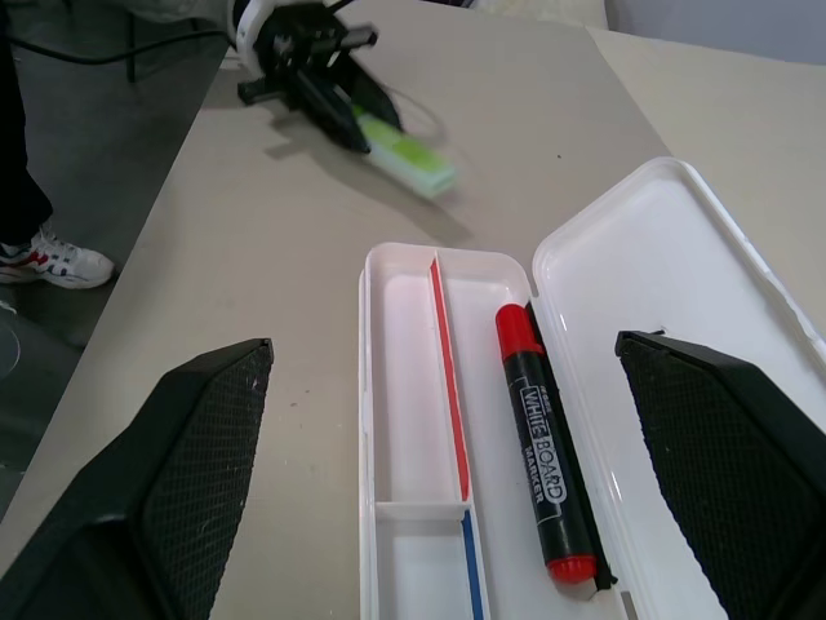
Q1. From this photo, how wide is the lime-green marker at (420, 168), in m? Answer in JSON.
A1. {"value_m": 0.027}

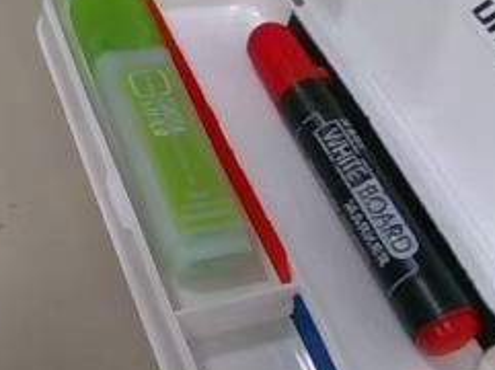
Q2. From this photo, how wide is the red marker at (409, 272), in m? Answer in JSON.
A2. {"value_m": 0.017}

